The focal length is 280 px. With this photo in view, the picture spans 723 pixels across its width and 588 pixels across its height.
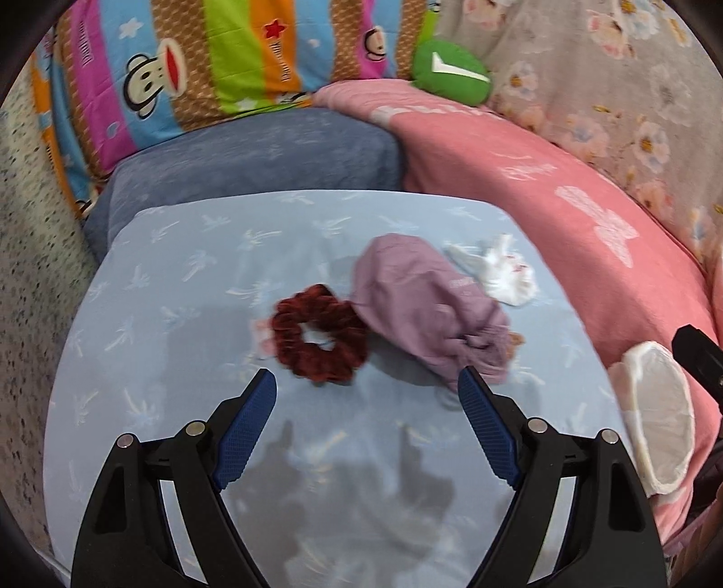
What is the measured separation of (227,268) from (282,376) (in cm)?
14.7

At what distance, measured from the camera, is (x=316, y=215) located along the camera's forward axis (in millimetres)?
353

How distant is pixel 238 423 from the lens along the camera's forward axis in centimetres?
7.6

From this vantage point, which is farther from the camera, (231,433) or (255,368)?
(255,368)

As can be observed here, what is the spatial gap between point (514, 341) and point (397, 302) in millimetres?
149

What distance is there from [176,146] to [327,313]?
2.250 ft

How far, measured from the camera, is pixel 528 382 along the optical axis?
0.233 metres

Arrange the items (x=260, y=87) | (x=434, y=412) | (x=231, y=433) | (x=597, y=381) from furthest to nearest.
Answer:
(x=260, y=87), (x=597, y=381), (x=434, y=412), (x=231, y=433)

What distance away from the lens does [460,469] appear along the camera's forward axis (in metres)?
0.178

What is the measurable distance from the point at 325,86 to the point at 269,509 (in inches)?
42.46

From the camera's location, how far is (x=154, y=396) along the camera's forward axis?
18.0 centimetres

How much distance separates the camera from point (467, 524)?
14.8 centimetres

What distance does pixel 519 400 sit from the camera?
0.220 m

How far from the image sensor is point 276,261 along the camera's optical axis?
0.970 feet

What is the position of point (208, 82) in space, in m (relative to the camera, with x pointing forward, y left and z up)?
(0.497, 0.435, 0.581)

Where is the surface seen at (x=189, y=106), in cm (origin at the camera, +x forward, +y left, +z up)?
(51.0, 48.9, 51.9)

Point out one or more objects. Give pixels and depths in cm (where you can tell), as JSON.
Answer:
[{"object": "light blue pillow", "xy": [190, 289], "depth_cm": 25.8}, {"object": "darker blue cushion", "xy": [253, 153], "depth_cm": 50.0}, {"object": "dark red scrunchie", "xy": [318, 337]}]

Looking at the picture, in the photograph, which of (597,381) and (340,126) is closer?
(597,381)
